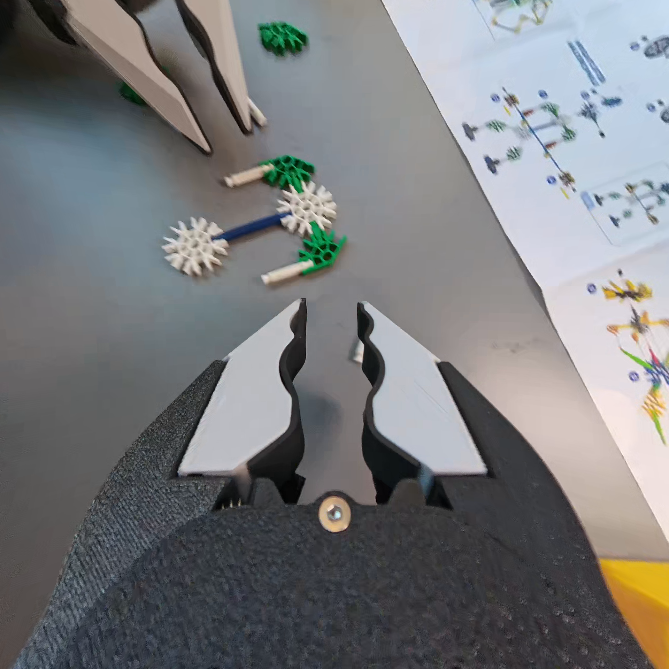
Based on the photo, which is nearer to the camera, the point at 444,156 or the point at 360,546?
the point at 360,546

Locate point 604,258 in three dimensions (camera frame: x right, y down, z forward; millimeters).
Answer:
(185, -52, 193)

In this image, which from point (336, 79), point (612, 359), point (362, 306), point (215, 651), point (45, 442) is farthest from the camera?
point (336, 79)

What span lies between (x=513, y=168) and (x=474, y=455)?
224 millimetres

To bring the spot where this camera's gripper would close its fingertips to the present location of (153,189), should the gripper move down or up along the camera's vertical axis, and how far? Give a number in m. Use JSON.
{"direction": "up", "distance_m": 0.084}

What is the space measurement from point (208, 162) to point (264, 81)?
0.079 meters

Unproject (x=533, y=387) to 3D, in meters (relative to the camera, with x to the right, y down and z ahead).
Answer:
(0.125, 0.033, 0.176)

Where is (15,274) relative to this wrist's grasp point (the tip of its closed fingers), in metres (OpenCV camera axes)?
(-0.200, -0.023, 0.023)

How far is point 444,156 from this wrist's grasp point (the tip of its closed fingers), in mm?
148

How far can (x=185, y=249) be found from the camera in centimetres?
18.2

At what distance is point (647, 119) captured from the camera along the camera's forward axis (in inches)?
8.38

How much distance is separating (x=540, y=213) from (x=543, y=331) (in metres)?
0.085

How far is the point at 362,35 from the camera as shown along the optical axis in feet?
0.720

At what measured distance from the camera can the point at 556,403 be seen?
175 mm

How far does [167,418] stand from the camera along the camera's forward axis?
7.5 cm

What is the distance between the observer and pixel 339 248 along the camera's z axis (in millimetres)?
182

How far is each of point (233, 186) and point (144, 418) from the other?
0.159m

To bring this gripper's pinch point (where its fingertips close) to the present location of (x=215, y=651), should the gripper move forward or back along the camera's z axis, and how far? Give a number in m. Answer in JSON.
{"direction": "back", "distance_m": 0.115}

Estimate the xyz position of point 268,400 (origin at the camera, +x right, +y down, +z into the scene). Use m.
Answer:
(-0.019, 0.019, 0.080)

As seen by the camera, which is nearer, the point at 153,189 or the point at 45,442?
the point at 45,442

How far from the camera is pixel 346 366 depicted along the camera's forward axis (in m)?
0.174

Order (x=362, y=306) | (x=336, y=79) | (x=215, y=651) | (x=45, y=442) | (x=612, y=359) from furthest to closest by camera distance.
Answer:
(x=336, y=79), (x=612, y=359), (x=45, y=442), (x=362, y=306), (x=215, y=651)

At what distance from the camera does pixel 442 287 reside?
18.5 cm

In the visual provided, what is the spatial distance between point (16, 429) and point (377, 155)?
283 millimetres

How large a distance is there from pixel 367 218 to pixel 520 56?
0.188 m

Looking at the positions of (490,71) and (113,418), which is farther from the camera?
(490,71)

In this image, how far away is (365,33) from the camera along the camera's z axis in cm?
22.0
